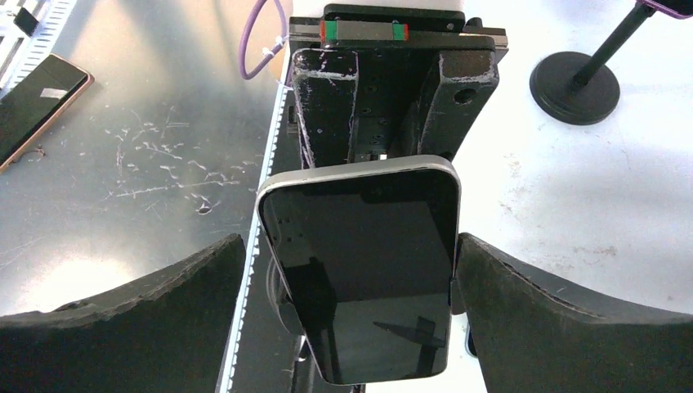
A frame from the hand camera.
> is point column 610, row 186 more distant from the lens than point column 348, row 190
(A) No
(B) Yes
B
> Please tell me the depth of point column 68, row 163 as seen from the camera.
(A) 43 cm
(B) 64 cm
(C) 29 cm
(D) 19 cm
A
> Which one is more in the foreground, point column 493, row 354 or point column 47, row 133?
(A) point column 493, row 354
(B) point column 47, row 133
A
> How long would a straight line from point column 610, row 186 to point column 493, row 354 be?
(A) 27 cm
(B) 42 cm
(C) 11 cm
(D) 17 cm
B
